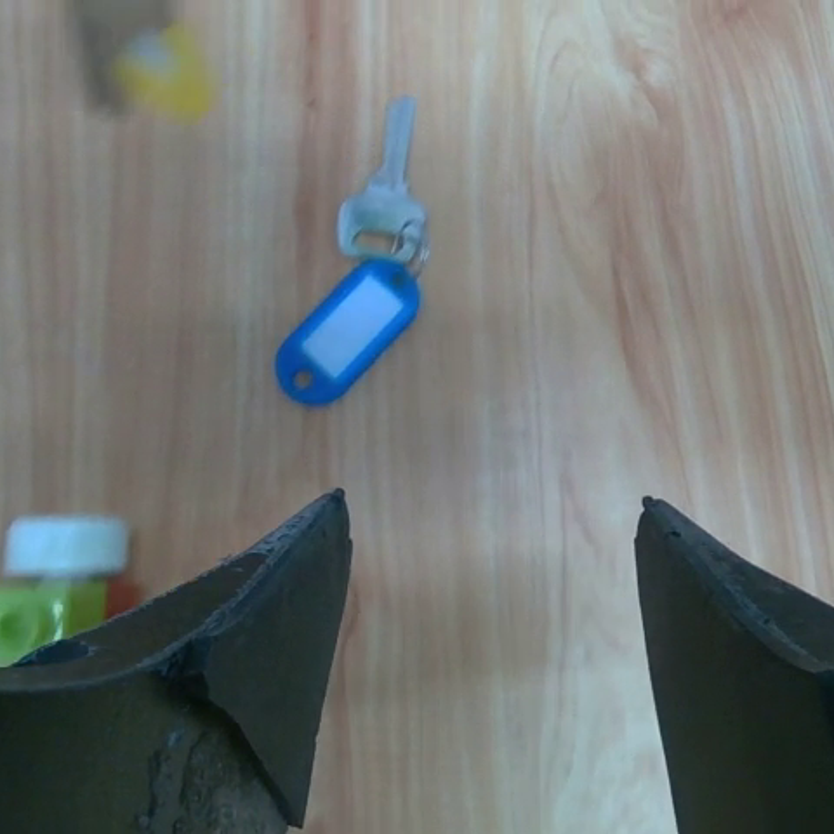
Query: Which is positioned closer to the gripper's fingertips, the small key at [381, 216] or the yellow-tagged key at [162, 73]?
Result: The small key.
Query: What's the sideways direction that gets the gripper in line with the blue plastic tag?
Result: Left.
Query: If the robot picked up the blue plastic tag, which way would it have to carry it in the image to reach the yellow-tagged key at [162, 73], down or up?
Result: Up.
